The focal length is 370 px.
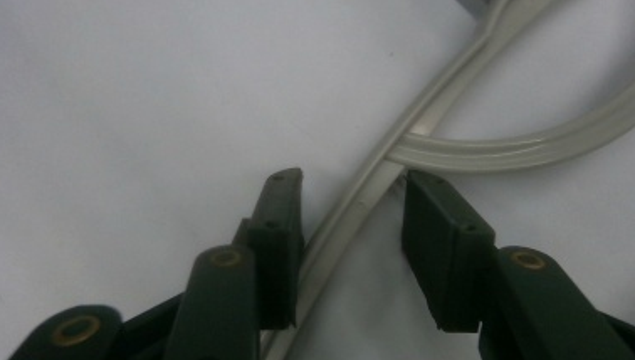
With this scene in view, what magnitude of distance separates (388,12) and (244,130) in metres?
0.059

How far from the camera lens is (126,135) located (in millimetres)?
117

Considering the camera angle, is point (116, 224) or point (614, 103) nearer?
point (614, 103)

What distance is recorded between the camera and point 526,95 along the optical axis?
109 mm

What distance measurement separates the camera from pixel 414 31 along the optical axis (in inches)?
4.50

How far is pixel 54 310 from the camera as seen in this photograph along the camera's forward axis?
0.367 feet

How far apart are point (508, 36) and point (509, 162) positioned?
0.033m

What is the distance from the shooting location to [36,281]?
0.371 ft

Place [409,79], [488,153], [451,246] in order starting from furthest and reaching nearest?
[409,79] > [488,153] > [451,246]

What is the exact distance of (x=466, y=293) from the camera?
68 millimetres

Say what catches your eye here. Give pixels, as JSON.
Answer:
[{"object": "hanger", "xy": [360, 199]}]

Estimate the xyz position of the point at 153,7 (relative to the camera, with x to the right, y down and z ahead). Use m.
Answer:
(-0.055, -0.058, 0.121)

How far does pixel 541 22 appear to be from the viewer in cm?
11.1

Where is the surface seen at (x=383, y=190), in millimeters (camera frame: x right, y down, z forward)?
(16, 3, 91)

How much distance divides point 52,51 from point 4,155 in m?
0.038

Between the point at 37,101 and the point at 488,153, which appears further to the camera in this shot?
the point at 37,101

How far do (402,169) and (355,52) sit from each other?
0.149ft

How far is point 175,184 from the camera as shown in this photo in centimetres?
11.4
